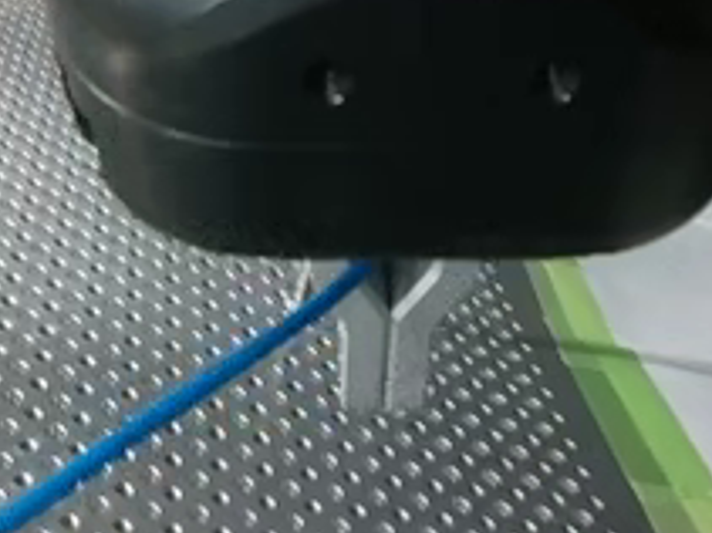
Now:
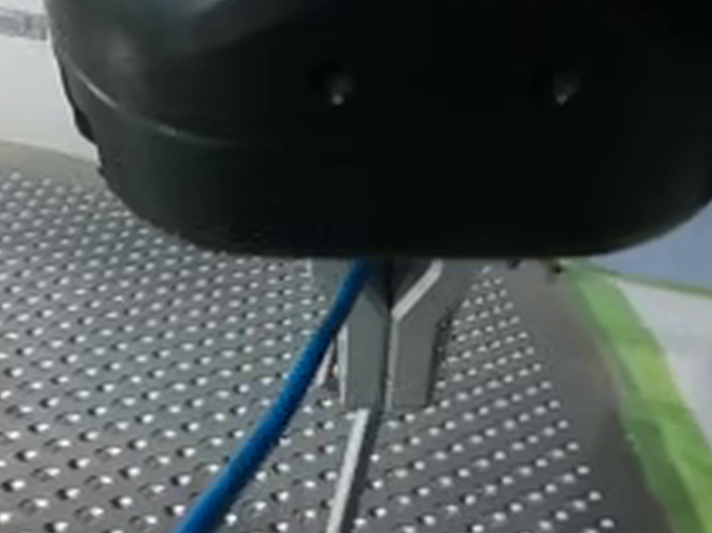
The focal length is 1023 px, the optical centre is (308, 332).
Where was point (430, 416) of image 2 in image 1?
hidden
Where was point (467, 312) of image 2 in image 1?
hidden
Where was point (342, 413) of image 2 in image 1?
hidden
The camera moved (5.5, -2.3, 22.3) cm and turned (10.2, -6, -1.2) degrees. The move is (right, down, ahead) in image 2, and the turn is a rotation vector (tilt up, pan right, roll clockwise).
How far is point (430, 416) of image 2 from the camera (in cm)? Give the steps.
Same point in image 1: hidden, so can't triangulate
Depth ≈ 48.9 cm
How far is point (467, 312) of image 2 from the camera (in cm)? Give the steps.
Same point in image 1: hidden, so can't triangulate
Depth ≈ 61.3 cm
